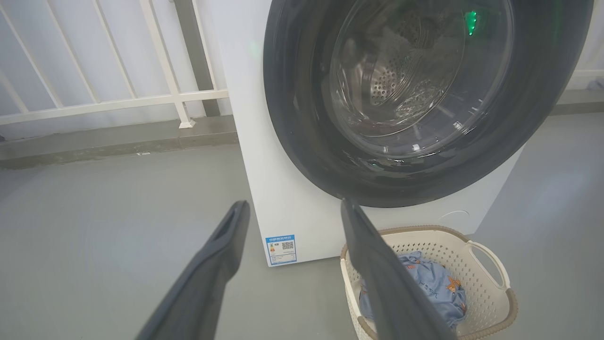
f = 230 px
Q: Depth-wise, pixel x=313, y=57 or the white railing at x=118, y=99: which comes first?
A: Pixel x=313, y=57
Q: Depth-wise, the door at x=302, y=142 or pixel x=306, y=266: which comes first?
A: The door at x=302, y=142
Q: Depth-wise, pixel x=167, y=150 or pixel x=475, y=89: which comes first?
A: Pixel x=475, y=89
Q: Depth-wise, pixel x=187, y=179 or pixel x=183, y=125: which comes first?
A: Pixel x=187, y=179
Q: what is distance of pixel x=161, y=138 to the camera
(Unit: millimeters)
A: Approx. 1035 millimetres
